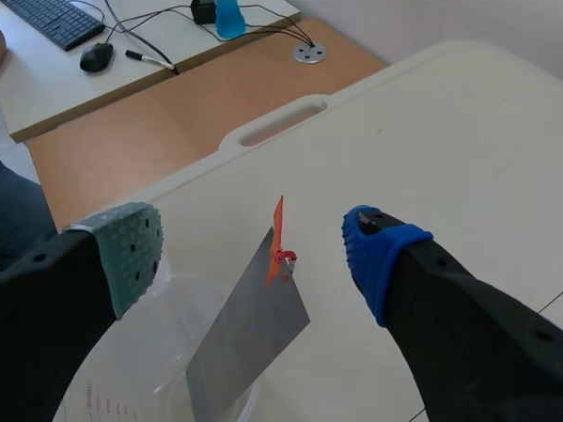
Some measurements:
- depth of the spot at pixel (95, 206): 24.2 inches
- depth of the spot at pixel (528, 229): 11.2 inches
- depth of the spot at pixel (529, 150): 12.9 inches
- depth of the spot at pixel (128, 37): 34.3 inches
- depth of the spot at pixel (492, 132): 13.6 inches
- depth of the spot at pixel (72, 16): 36.3 inches
